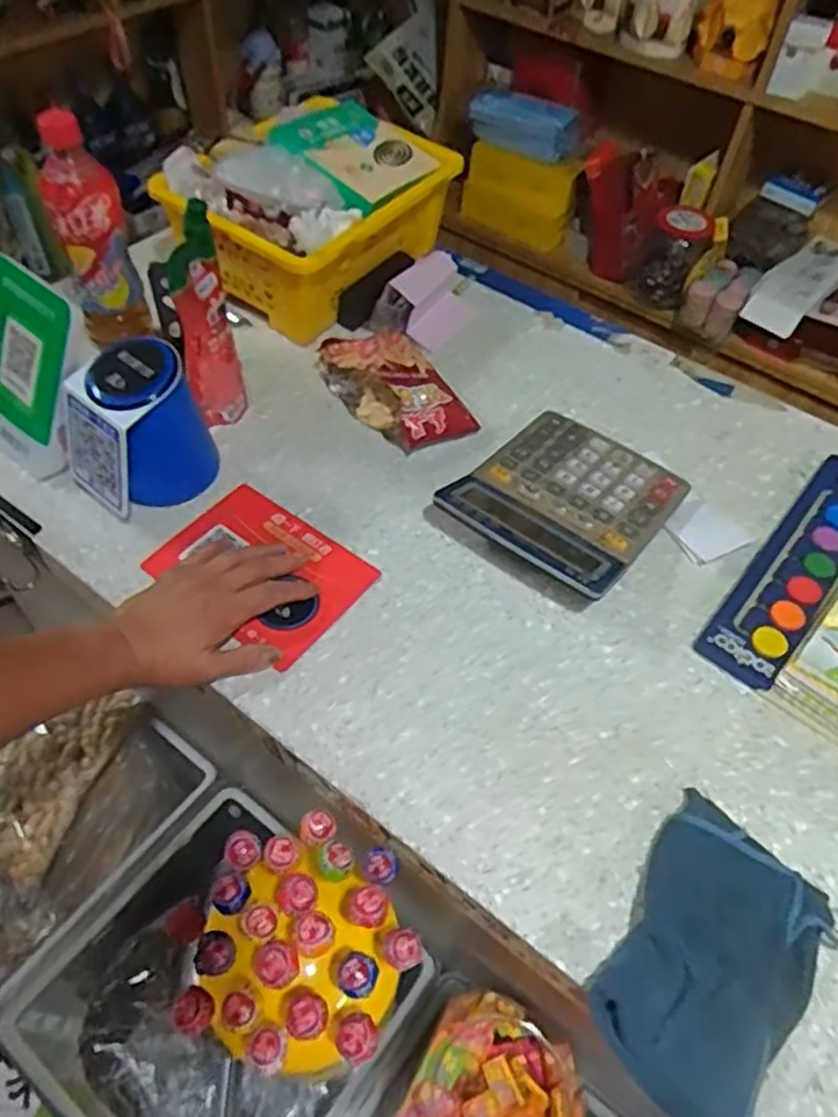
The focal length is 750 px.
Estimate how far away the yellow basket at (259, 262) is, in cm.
81.7
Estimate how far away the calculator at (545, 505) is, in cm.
65.0
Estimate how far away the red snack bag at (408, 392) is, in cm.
72.6
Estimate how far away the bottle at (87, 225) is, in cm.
68.3
